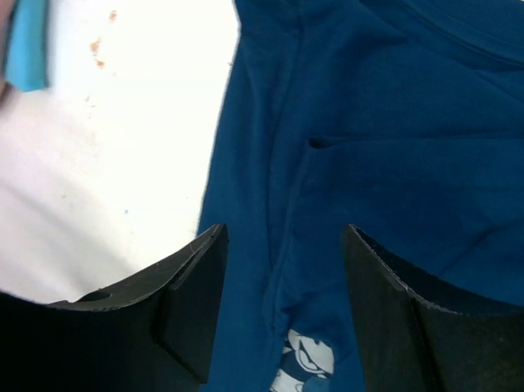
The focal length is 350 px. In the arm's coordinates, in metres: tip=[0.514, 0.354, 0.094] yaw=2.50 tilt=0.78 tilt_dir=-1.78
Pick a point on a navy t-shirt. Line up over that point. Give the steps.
Navy t-shirt: pixel (420, 172)
Where the gripper would land: (324, 200)
Offset right in the picture ≈ 0.053 m
Offset up in the picture ≈ 0.019 m
Picture right, in the arm's axes = (cos(yaw), sin(yaw)) = (cos(2.50), sin(2.50)) = (-0.801, 0.598)
Picture up, in the arm's axes = (-sin(yaw), cos(yaw)) = (-0.598, -0.801)
Move = offset right · picture right + offset up · picture up = 0.053 · (-0.801, 0.598) + 0.019 · (-0.598, -0.801) = (-0.054, 0.016) m
Target = tip + move = (0.514, 0.354) + (-0.054, 0.016) = (0.460, 0.370) m
Distance to move = √((-0.054)² + 0.016²) = 0.056 m
Lined up already (within 0.02 m)? 0.056 ≥ 0.02, so no
